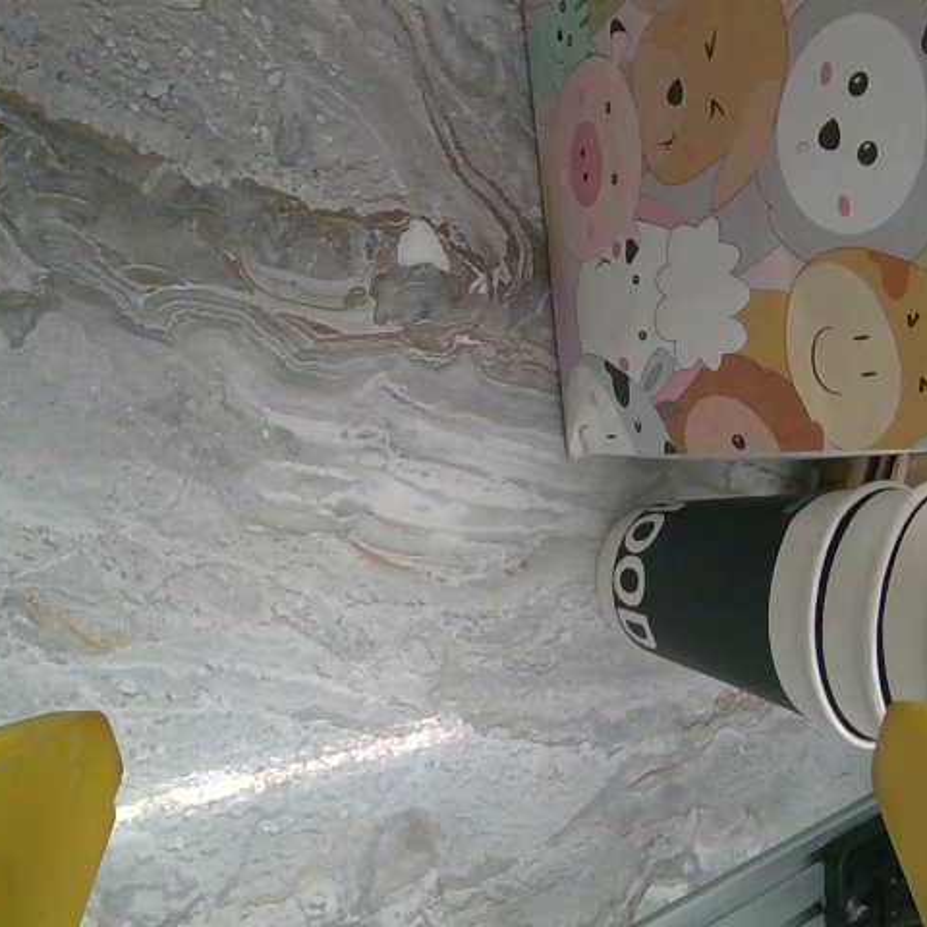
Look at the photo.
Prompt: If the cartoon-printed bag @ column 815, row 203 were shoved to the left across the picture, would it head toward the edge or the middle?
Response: the middle

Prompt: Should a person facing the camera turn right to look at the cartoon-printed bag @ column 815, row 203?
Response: no

